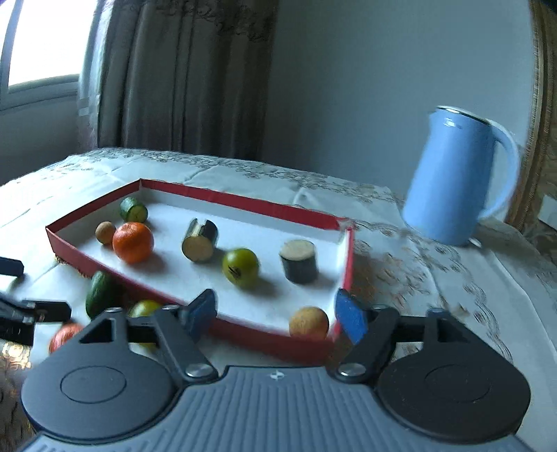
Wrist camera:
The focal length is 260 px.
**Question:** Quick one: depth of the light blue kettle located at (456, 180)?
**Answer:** 0.344 metres

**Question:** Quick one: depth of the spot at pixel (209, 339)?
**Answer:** 0.177 metres

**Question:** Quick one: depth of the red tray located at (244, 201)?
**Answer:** 0.334 metres

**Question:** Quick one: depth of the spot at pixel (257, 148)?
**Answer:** 1.354 metres

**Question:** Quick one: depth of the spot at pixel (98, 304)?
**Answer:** 0.160 metres

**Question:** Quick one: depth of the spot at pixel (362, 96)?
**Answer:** 0.981 metres

